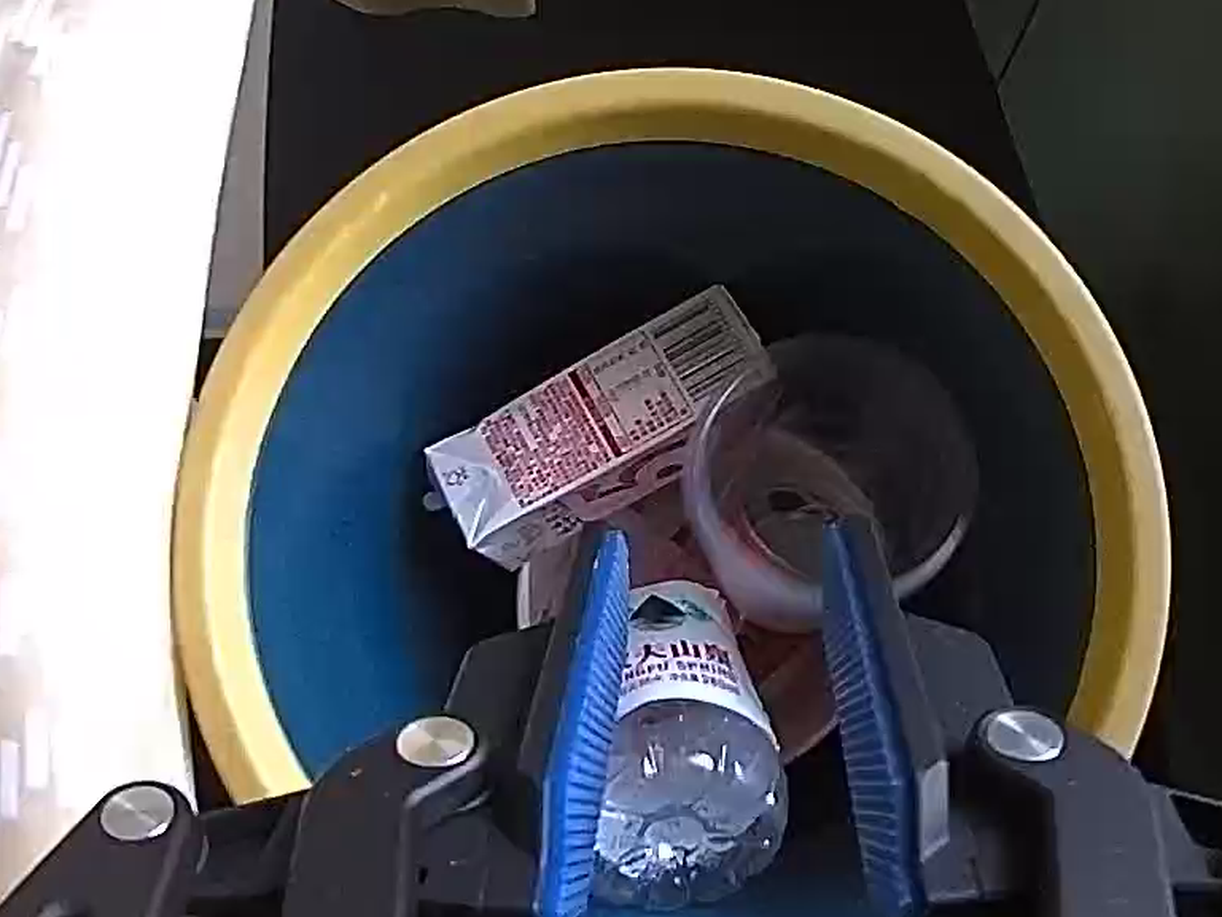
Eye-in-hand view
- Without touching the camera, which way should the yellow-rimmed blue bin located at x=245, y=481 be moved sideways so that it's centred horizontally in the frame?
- Right
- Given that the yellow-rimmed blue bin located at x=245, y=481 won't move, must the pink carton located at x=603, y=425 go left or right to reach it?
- Left
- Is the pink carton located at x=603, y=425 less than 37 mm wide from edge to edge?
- No
